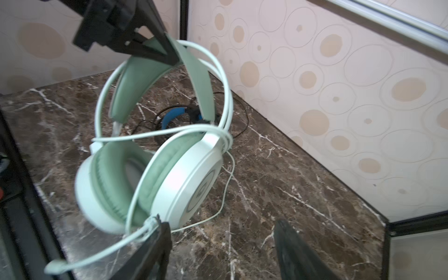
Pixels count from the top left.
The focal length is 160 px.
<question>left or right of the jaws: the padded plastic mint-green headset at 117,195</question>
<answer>Going by the photo, left.</answer>
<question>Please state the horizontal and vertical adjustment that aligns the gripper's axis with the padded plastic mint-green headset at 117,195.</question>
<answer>Go 9.9 cm left and 2.5 cm down.</answer>
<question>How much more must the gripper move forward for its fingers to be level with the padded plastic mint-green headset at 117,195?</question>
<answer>Close to 4.9 cm.</answer>
